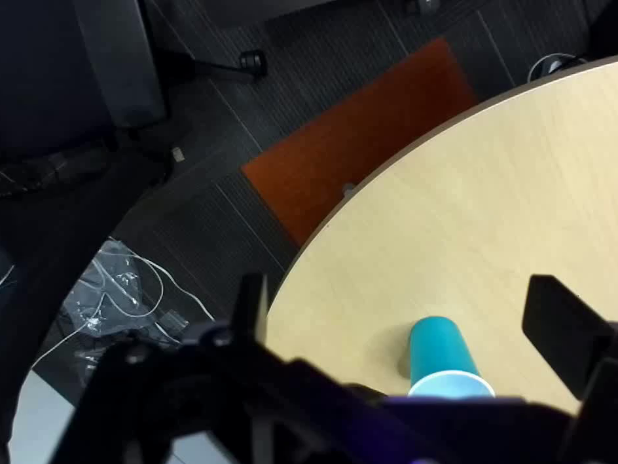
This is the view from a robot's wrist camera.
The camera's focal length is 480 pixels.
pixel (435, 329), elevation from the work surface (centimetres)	3.3
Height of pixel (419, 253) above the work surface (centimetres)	0.0
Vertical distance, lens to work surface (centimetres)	50.5
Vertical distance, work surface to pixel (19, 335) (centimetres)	18.6
